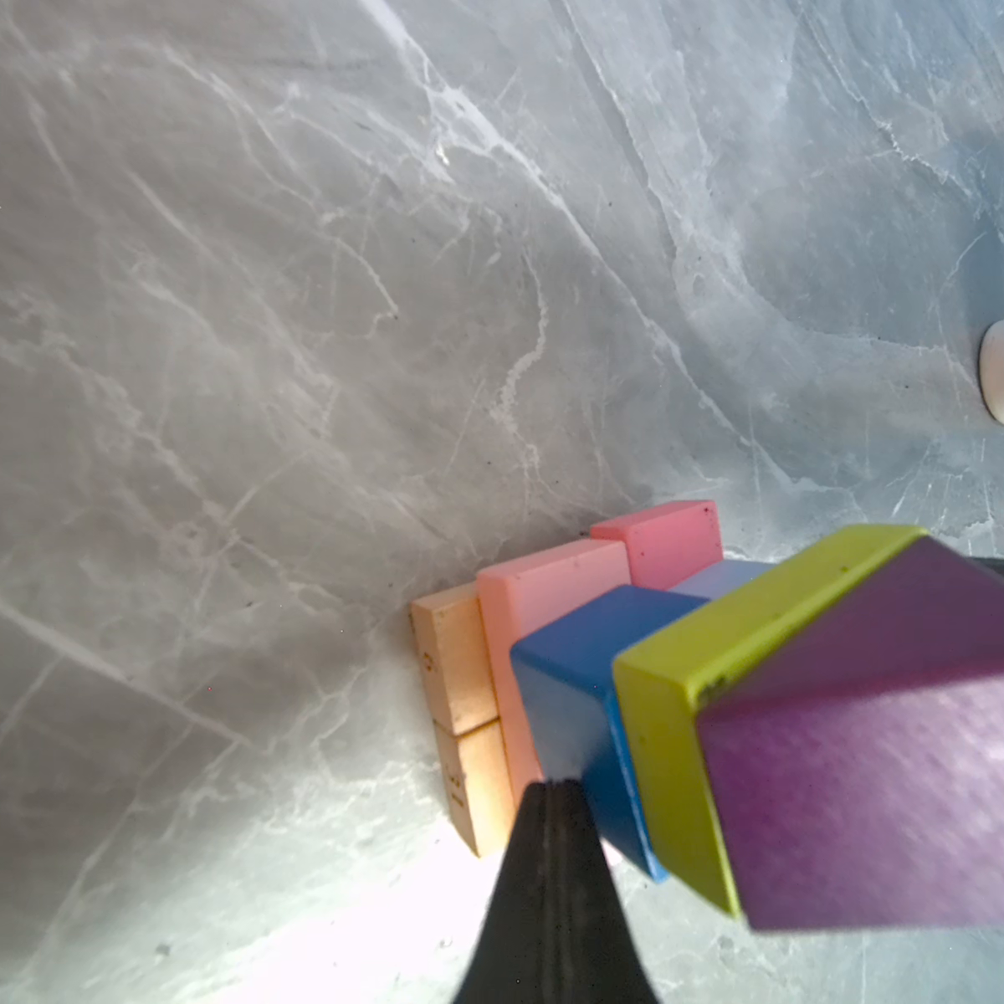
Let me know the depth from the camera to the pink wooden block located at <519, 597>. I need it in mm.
107
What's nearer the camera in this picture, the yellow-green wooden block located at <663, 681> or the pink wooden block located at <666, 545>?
yellow-green wooden block
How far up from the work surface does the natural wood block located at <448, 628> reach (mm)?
15
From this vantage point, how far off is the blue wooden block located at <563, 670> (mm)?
90
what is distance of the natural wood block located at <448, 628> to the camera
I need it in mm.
114
